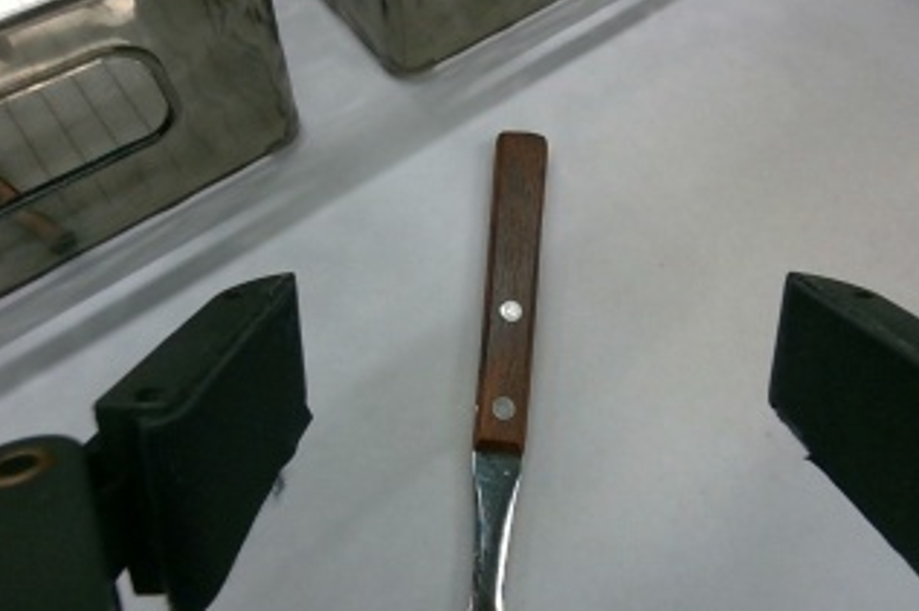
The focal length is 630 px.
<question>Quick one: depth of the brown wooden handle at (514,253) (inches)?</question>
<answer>7.1 in</answer>
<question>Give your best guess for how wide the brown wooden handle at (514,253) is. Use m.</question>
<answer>0.014 m</answer>
